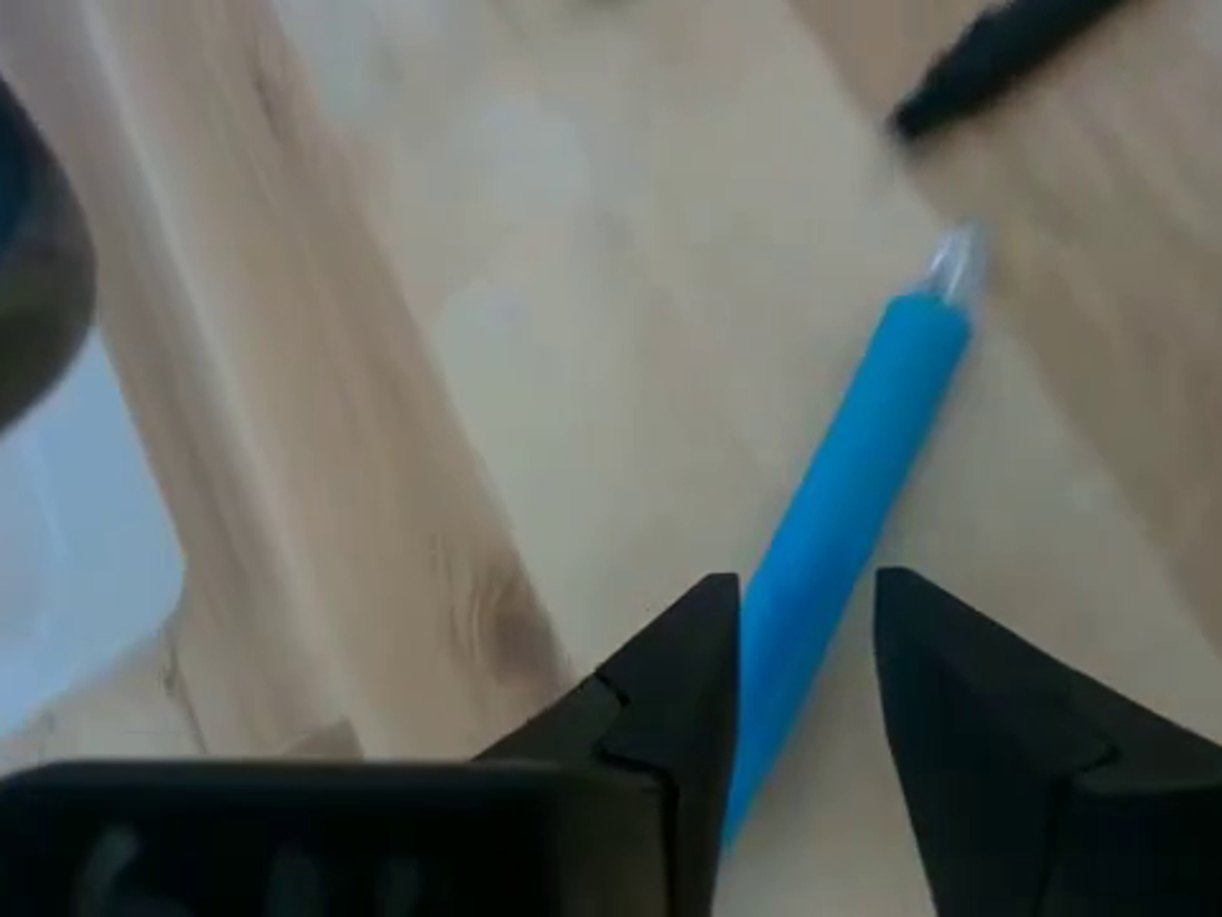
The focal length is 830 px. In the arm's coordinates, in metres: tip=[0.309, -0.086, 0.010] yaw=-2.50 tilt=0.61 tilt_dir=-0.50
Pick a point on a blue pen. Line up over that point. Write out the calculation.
Blue pen: at (808, 574)
Spot straight below the gripper: (824, 613)
Error right in the picture ≈ -0.002 m
Error up in the picture ≈ 0.005 m
Picture right, in the arm's axes = (cos(yaw), sin(yaw)) = (cos(-2.50), sin(-2.50)) = (-0.801, -0.598)
Picture up, in the arm's axes = (-sin(yaw), cos(yaw)) = (0.598, -0.801)
Move = error right × picture right + error up × picture up = -0.002 × (-0.801, -0.598) + 0.005 × (0.598, -0.801) = (0.005, -0.003) m
Target = tip + move = (0.309, -0.086) + (0.005, -0.003) = (0.314, -0.089) m
Length of the move = √(0.005² + (-0.003)²) = 0.006 m
Lined up before the move (within 0.02 m)? 0.006 < 0.02, so yes
